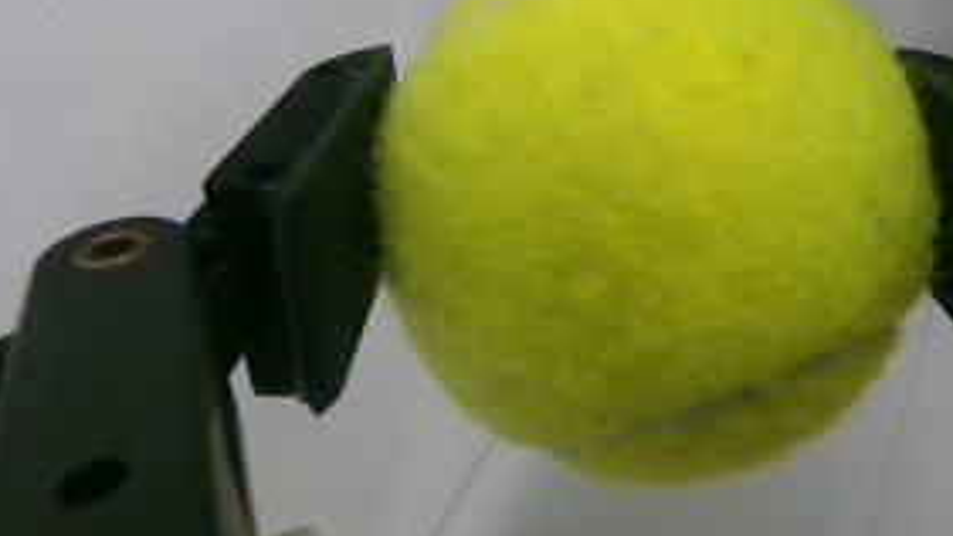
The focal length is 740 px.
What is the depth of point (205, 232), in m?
0.076
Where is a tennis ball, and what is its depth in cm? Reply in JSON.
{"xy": [656, 181], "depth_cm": 7.3}
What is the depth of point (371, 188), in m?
0.092
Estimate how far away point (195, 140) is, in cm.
21.6
